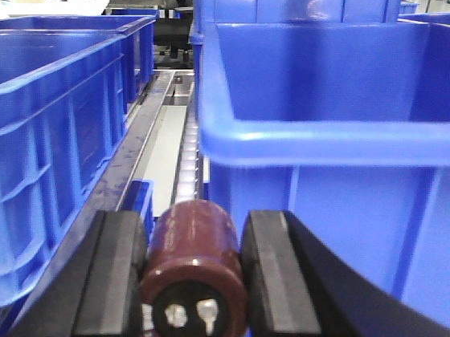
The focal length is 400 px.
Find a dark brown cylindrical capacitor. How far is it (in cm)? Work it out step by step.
Pixel: (194, 269)
Edge pixels: (145, 268), (240, 268)
Size in pixels = 240 - 145 = 95 px
Actual size ≈ 2.3 cm
Depth = focal length * actual size / size in pixels = 400 * 2.3 / 95 = 9.7 cm
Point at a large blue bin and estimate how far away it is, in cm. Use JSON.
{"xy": [325, 116], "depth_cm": 64.2}
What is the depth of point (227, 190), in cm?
21.7
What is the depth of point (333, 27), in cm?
61.1
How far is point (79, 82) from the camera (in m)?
0.41
